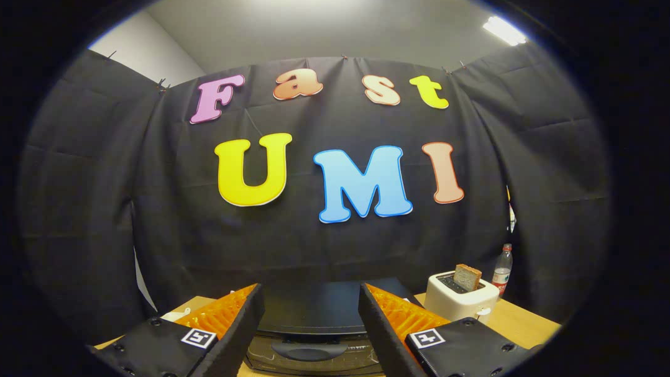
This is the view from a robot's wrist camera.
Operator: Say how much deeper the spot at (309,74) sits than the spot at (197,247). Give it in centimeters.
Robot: 21.7 centimetres
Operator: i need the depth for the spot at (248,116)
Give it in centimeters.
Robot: 72.3 centimetres
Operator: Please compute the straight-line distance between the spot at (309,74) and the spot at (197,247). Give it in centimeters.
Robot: 99.1 centimetres
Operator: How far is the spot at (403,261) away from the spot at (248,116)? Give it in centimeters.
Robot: 89.4 centimetres
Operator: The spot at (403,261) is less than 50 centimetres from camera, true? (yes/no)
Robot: no
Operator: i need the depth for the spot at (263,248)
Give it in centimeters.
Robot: 62.3 centimetres
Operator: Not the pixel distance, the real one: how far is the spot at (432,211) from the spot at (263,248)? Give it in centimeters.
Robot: 65.2 centimetres
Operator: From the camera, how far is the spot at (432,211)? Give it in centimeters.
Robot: 71.7 centimetres
